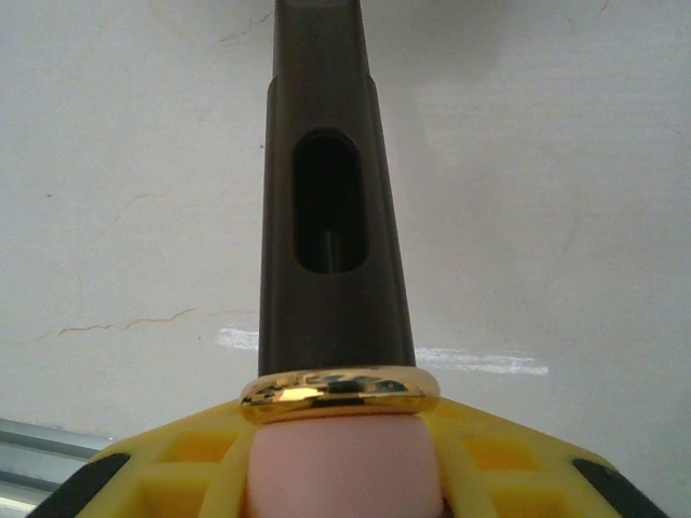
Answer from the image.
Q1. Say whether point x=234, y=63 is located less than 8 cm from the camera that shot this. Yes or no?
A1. No

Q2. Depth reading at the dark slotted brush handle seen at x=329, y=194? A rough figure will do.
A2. Approximately 8 cm

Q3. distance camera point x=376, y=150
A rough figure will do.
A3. Approximately 9 cm

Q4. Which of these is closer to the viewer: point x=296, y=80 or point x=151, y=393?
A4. Point x=296, y=80

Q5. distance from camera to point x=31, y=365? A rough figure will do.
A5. Approximately 26 cm

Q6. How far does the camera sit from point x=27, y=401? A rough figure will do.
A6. Approximately 27 cm

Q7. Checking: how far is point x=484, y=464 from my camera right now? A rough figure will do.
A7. Approximately 7 cm

